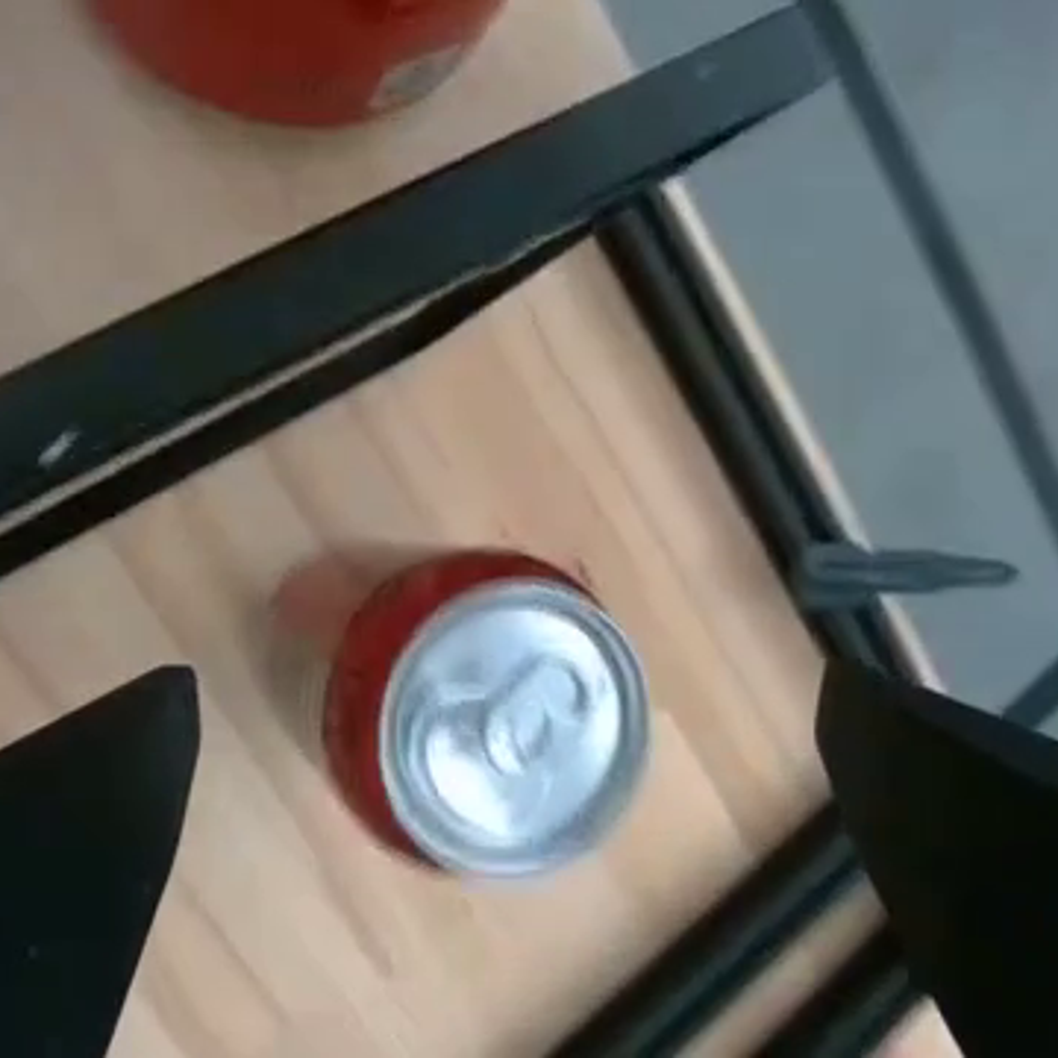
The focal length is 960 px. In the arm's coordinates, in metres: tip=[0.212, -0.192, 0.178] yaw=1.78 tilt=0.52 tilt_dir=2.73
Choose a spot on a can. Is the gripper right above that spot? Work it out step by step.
Can: pixel (486, 686)
Spot straight below the gripper: (370, 658)
Gap right in the picture ~ 0.021 m
Gap up in the picture ~ -0.006 m
Picture right, in the arm's axes = (cos(yaw), sin(yaw)) = (cos(1.78), sin(1.78)) = (-0.208, 0.978)
Picture up, in the arm's axes = (-sin(yaw), cos(yaw)) = (-0.978, -0.208)
Move = gap right * picture right + gap up * picture up = 0.021 * (-0.208, 0.978) + (-0.006) * (-0.978, -0.208) = (0.001, 0.022) m
Target = tip + move = (0.212, -0.192) + (0.001, 0.022) = (0.213, -0.170) m
Distance to move = sqrt(0.001**2 + 0.022**2) = 0.022 m
Lined up (within 0.02 m)? 0.022 >= 0.02, so no
